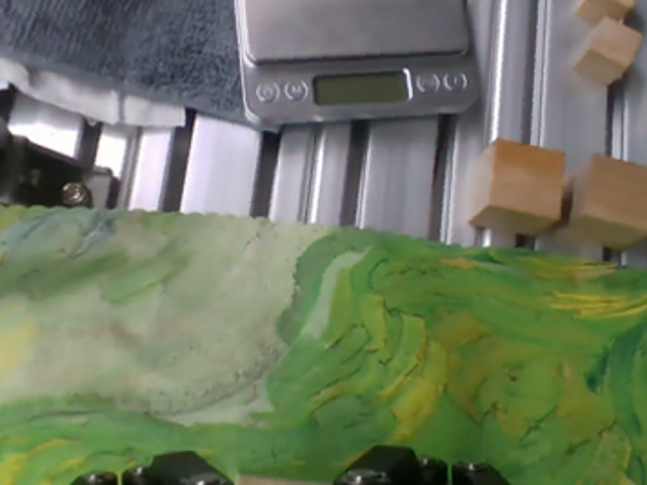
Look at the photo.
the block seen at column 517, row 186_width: 0.038 metres
